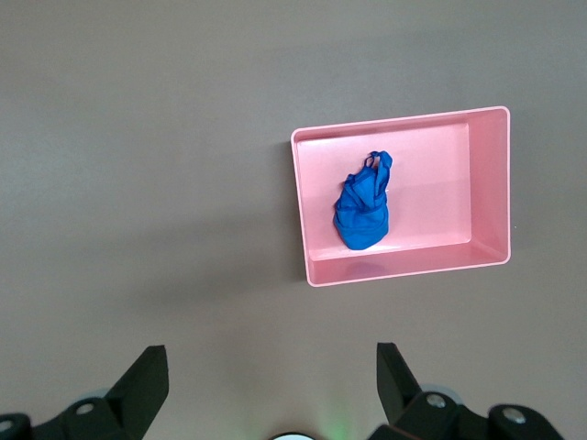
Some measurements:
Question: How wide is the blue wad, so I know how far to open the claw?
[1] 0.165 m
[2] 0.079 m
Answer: 2

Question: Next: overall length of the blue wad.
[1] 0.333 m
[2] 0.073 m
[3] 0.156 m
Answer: 3

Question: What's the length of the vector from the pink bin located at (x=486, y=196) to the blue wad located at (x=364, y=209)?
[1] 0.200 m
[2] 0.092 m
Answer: 1

